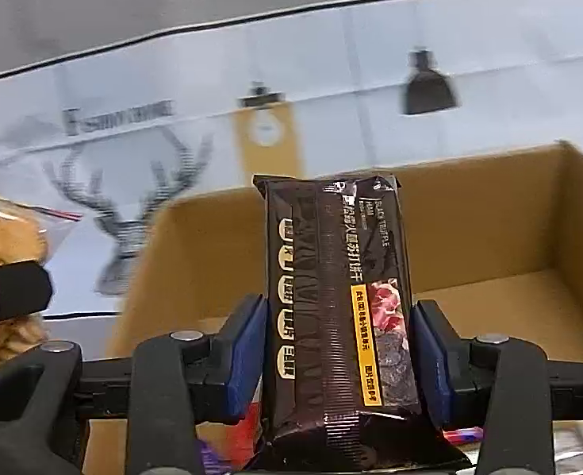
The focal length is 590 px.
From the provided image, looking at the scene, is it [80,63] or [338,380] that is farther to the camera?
[80,63]

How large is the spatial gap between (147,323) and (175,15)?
0.372m

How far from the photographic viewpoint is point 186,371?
98 mm

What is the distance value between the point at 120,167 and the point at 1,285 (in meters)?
0.438

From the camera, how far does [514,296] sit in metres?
0.399

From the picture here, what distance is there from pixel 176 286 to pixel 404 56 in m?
0.341

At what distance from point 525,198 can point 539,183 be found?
14mm

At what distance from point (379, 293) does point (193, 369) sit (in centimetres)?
5.1

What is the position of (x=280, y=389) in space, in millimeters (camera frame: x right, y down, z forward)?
(-3, 31, 118)

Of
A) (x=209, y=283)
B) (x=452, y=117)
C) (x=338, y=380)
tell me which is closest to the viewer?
(x=338, y=380)

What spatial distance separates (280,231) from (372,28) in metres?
0.475

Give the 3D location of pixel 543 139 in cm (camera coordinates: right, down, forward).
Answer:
(25.7, -9.7, 56.1)

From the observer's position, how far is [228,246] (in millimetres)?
402

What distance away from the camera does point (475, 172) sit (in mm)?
372

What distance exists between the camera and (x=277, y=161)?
59.1cm

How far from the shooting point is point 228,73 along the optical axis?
1.901 feet

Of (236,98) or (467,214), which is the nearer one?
(467,214)

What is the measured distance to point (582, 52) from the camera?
55.5 cm

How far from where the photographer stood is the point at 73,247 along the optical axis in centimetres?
59.8

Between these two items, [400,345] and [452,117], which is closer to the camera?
[400,345]

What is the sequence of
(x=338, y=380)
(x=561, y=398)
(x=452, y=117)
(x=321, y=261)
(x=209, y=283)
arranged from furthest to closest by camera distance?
1. (x=452, y=117)
2. (x=209, y=283)
3. (x=321, y=261)
4. (x=338, y=380)
5. (x=561, y=398)

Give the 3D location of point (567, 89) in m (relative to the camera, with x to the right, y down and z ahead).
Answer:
(0.288, -0.151, 0.557)

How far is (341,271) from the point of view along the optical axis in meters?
0.139
